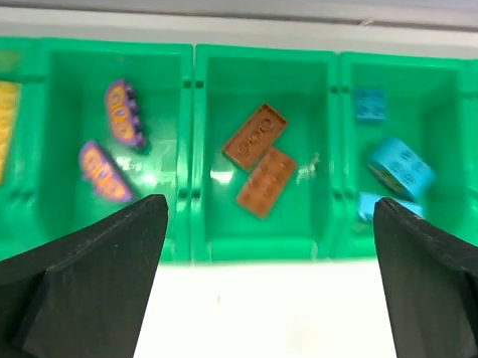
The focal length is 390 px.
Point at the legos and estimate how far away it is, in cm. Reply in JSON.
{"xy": [256, 137], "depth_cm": 38.0}
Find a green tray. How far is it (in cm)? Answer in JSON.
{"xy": [192, 165], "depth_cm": 30.1}
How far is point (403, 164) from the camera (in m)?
0.36
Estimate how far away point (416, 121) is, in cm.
41.3
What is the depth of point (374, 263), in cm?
38.6
